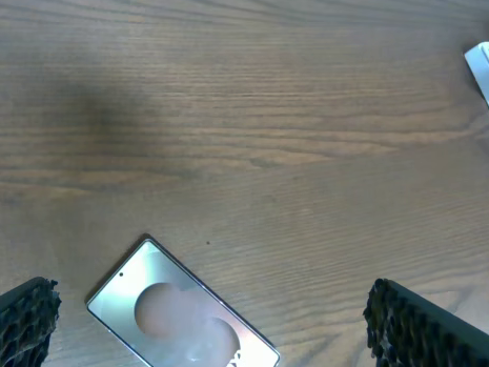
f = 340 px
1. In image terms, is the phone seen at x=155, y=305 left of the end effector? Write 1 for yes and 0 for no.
1
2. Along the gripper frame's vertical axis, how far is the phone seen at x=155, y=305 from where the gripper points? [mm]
It's 154 millimetres down.
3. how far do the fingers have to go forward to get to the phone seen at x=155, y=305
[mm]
Roughly 143 millimetres ahead of the tips.
